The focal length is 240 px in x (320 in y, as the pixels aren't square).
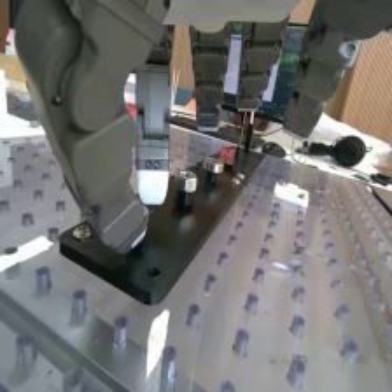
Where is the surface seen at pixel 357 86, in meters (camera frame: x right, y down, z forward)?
(1.458, -0.749, 2.174)

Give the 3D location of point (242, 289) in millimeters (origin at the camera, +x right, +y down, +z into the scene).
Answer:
(25, 41, 137)

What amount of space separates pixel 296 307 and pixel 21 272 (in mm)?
145

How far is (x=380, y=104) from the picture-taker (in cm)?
213.1

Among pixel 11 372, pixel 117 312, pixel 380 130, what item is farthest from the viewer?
pixel 380 130

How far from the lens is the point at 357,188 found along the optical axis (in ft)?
1.30

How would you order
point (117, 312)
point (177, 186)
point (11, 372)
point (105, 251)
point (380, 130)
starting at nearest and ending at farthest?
point (11, 372) → point (117, 312) → point (105, 251) → point (177, 186) → point (380, 130)

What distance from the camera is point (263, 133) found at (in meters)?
1.30

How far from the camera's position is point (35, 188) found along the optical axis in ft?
0.64

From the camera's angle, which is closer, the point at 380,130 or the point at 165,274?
the point at 165,274

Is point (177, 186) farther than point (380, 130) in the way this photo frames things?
No

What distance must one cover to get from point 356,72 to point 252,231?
2.55m

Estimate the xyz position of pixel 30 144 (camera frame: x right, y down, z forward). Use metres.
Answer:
(-0.199, -0.045, 0.282)

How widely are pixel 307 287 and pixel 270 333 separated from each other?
0.05 meters

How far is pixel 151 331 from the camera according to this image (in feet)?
0.34

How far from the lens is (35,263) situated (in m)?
0.12

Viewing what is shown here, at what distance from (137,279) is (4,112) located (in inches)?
12.32

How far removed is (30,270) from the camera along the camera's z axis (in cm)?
12.1

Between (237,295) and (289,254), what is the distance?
0.07 metres

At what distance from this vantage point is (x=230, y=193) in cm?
24.0

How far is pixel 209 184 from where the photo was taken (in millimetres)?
252

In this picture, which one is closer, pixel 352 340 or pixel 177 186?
pixel 352 340

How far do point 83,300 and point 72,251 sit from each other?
2.9 centimetres
